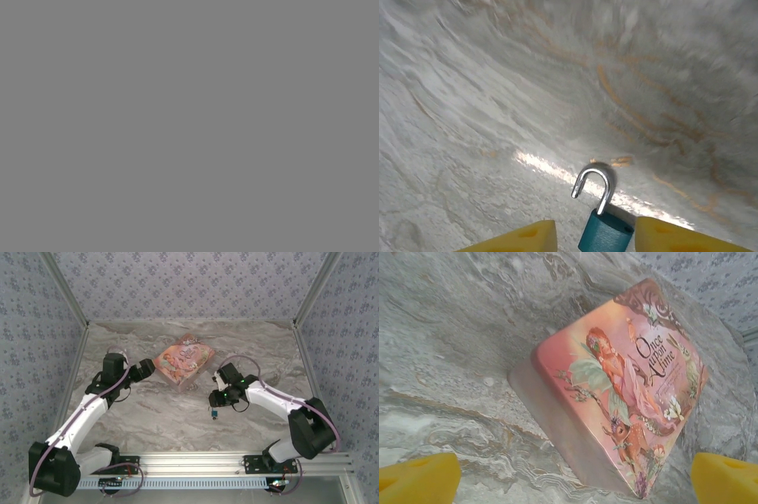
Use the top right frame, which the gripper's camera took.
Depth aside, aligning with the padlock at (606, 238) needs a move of 0.2 in right and 1.4 in down.
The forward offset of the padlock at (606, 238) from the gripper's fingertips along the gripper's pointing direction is 1.2 in.
